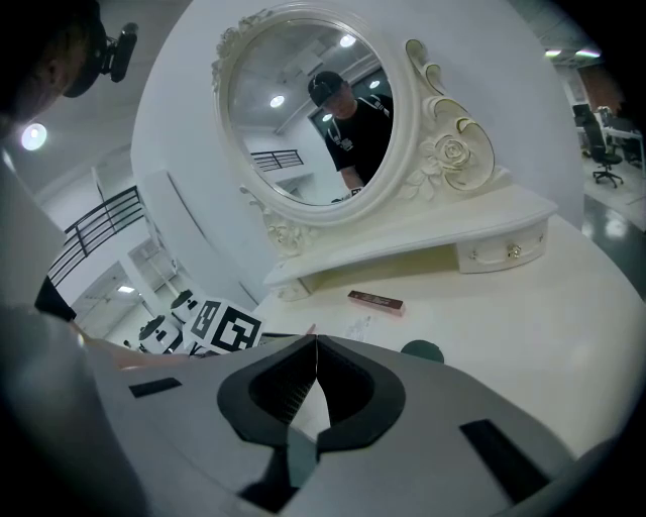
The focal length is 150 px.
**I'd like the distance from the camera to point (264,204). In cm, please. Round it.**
It's 47 cm away.

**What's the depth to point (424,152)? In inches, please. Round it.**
The camera is 9 in from point (424,152).

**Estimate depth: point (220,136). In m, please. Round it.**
Estimated at 0.37 m.

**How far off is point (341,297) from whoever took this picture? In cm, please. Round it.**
37 cm from the camera.

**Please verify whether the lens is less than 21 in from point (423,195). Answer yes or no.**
Yes

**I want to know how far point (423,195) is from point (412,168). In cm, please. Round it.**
6 cm

